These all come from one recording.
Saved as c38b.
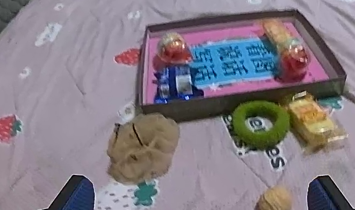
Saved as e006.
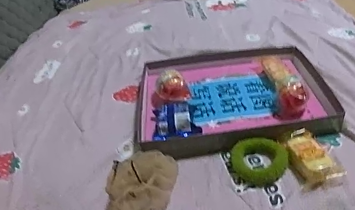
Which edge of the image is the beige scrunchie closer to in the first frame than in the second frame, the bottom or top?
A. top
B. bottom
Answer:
A.
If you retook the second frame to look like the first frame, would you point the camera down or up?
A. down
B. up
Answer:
A.
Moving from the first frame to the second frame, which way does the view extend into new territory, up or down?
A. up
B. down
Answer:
A.
